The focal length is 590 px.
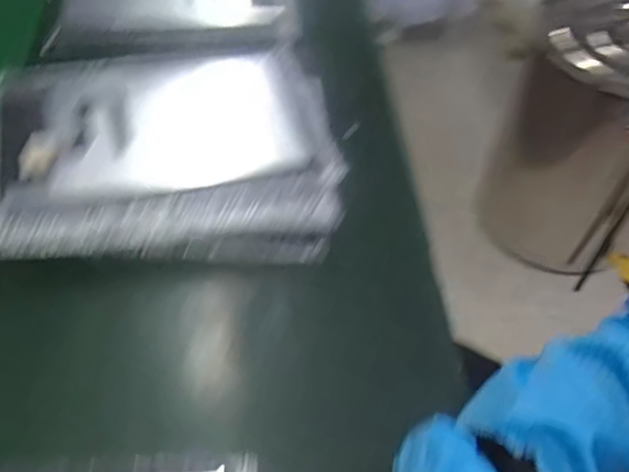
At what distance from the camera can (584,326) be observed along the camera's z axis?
1.379m

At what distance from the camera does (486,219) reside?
5.618ft

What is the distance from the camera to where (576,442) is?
12.79 inches

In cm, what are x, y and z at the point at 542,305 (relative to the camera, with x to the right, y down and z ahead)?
(51.6, 15.8, 138.0)

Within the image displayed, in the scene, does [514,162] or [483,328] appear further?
[514,162]

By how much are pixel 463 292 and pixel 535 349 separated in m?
0.194

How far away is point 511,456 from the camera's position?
0.322 m

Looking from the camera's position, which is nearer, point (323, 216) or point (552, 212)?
point (323, 216)

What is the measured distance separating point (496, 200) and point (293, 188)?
1308mm

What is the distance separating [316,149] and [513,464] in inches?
10.83

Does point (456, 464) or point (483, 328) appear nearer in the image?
point (456, 464)

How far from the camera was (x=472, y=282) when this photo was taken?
137.4cm

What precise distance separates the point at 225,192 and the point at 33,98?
0.624 ft

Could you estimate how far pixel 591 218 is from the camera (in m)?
1.531

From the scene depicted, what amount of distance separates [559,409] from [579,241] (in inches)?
53.94

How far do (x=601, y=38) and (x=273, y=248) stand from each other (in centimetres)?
107.9

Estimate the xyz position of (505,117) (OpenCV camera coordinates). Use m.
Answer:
(0.461, -0.288, 1.473)

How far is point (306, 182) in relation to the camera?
0.479 m

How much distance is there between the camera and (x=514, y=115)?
1.445 meters

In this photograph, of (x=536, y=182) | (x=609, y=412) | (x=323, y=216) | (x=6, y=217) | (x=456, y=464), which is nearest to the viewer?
(x=456, y=464)

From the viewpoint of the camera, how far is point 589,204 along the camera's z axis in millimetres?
1509

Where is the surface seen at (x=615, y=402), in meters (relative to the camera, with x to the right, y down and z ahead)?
(0.172, 0.096, 0.351)

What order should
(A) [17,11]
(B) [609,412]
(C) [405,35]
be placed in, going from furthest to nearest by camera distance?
(C) [405,35] > (A) [17,11] > (B) [609,412]
